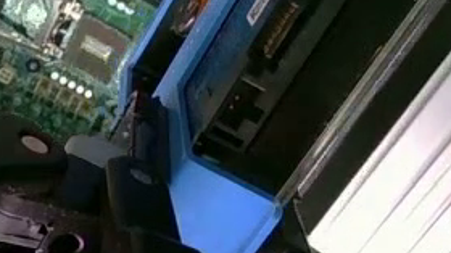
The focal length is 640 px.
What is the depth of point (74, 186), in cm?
11.1
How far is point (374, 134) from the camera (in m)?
0.351
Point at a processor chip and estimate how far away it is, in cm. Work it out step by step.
Location: (95, 49)
Opposite edges: (85, 72), (108, 25)
Span in pixels = √((108 − 85)² + (72 − 25)²) = 52 px
True span ≈ 4.0 cm
Depth = focal length × true span / span in pixels = 640 × 4.0 / 52 = 49.2 cm
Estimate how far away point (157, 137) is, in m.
0.145
